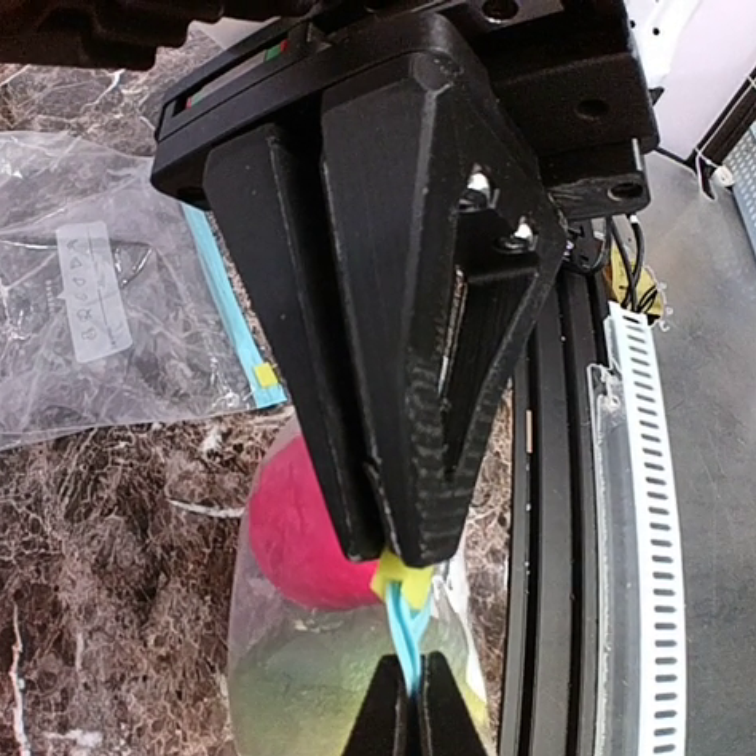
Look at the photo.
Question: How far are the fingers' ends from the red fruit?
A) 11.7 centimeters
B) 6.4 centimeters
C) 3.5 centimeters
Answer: B

